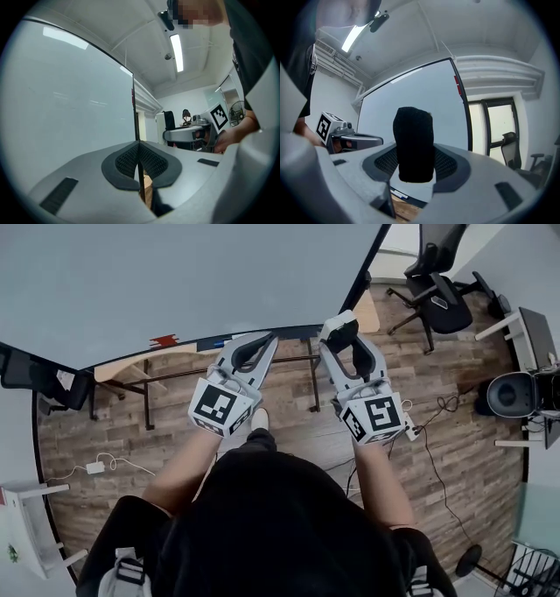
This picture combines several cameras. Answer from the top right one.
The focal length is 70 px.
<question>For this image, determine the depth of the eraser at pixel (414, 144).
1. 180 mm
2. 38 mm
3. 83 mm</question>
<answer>3</answer>
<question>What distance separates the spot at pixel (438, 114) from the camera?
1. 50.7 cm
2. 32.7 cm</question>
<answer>2</answer>
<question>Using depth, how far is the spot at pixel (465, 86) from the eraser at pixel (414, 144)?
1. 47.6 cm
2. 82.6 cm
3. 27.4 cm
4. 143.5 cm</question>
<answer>4</answer>
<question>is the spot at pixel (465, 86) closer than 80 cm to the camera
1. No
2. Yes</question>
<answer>1</answer>
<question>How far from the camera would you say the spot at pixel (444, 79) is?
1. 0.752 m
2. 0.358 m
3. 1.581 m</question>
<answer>2</answer>
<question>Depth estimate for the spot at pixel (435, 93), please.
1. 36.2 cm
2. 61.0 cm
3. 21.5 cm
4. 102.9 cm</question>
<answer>1</answer>
